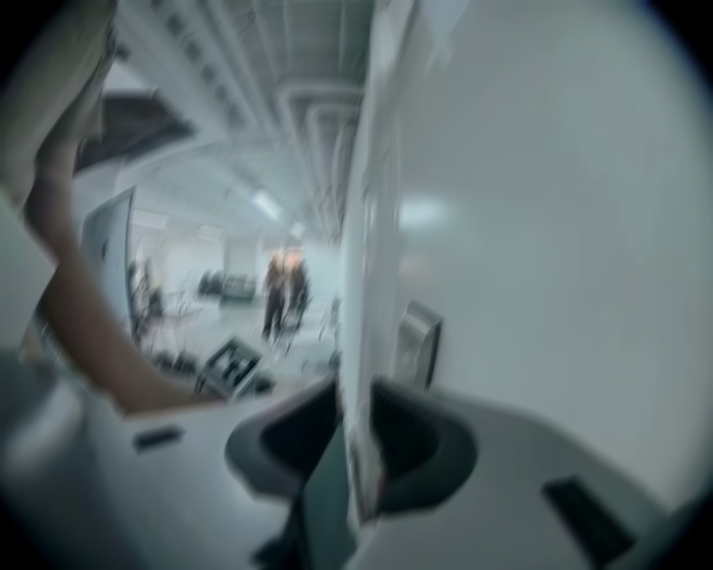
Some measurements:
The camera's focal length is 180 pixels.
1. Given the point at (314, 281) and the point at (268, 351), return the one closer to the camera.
point at (268, 351)
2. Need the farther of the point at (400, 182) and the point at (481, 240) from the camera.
point at (400, 182)
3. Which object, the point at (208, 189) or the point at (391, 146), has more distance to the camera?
point at (208, 189)
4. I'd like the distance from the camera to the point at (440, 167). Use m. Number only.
0.143
